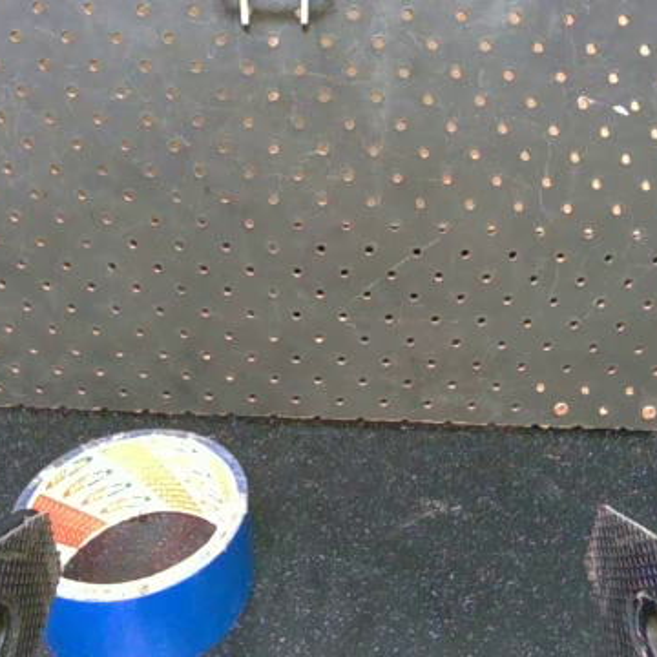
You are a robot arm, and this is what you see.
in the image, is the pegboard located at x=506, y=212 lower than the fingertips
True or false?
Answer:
false
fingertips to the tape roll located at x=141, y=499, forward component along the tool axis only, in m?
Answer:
0.142 m
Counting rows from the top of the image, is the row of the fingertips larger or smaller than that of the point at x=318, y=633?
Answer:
smaller
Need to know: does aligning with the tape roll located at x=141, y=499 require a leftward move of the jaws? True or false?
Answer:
true
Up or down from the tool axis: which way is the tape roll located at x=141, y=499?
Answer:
down
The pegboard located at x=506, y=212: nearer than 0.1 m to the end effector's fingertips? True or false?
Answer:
false
